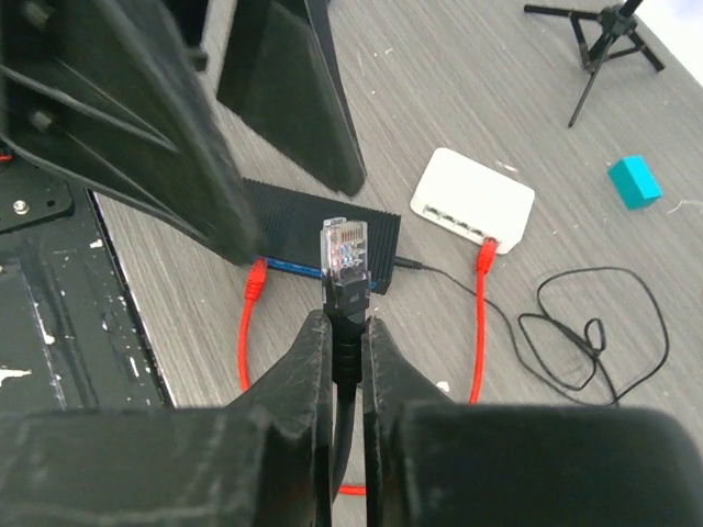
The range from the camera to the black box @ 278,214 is 393mm.
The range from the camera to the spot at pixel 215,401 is 350mm.
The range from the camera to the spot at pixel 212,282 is 387mm.
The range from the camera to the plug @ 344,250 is 124mm.
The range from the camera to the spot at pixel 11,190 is 384mm.
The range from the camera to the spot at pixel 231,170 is 128mm.
